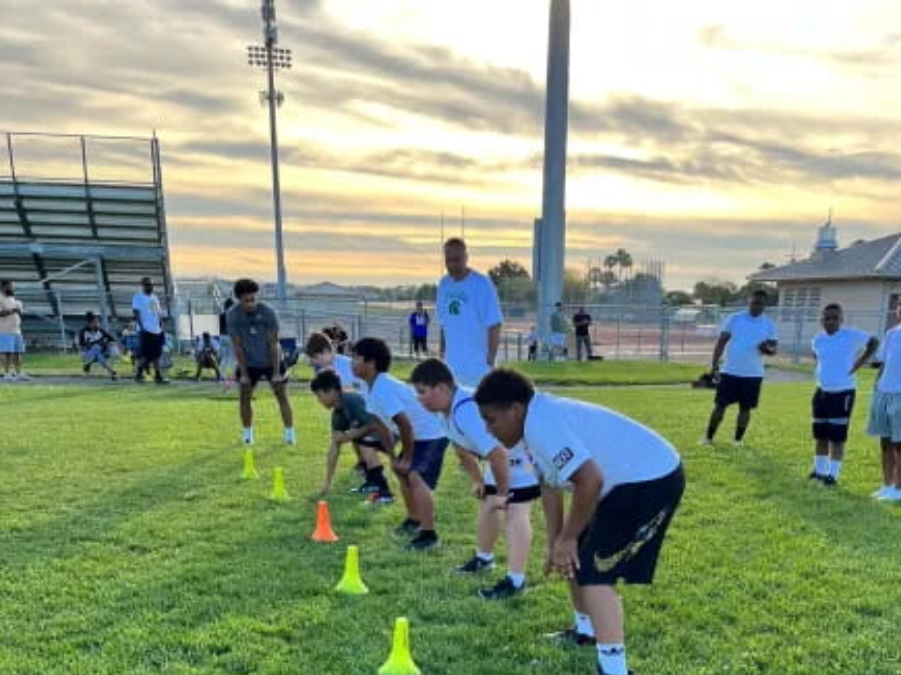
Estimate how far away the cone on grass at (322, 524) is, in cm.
545.7
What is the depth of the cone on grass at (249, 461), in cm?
741.6
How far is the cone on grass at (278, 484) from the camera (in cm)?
660.2
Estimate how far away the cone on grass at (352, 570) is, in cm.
445.7
